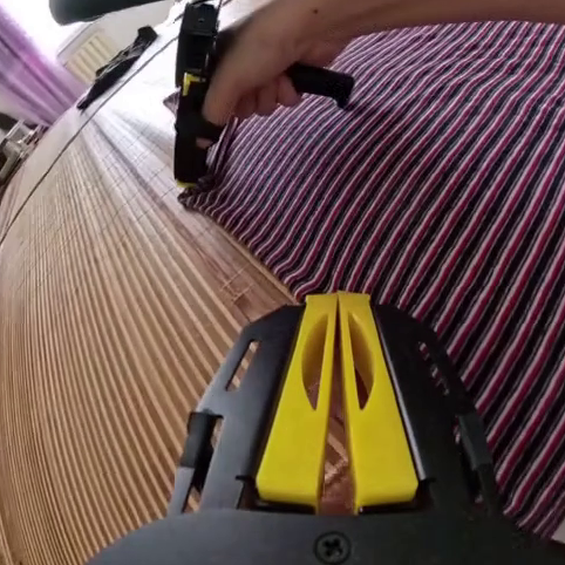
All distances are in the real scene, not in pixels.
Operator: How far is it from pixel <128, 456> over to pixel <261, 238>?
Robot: 0.22 meters
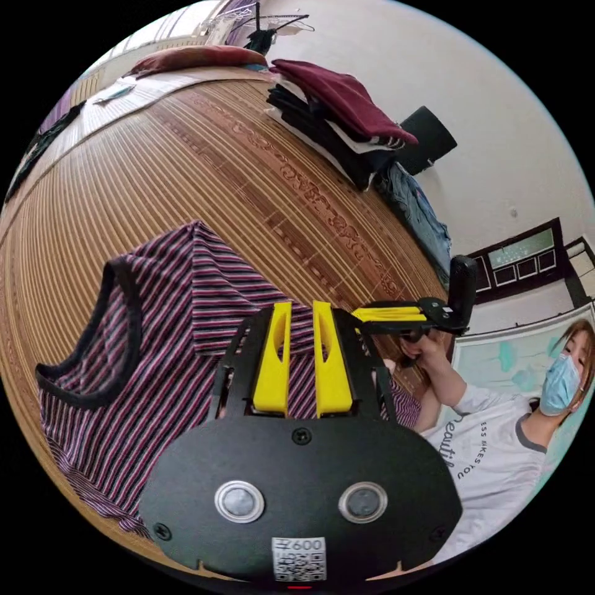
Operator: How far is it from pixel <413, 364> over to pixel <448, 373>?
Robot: 0.12 meters
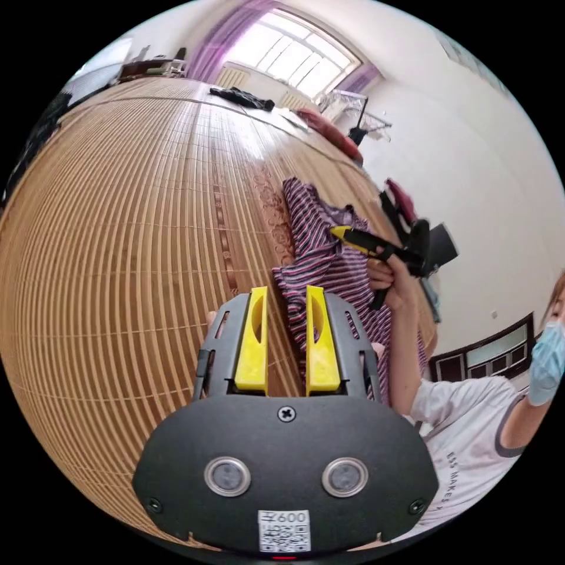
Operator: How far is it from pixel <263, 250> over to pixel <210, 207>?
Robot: 0.12 meters
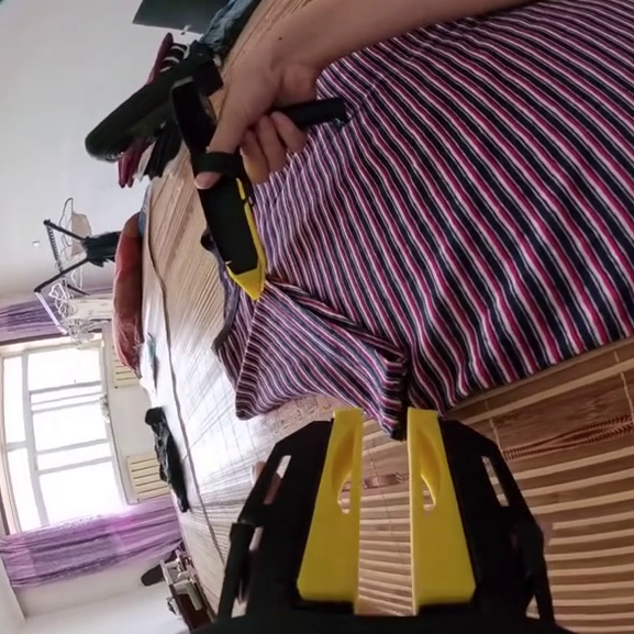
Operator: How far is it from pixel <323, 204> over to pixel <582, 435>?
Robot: 0.29 meters
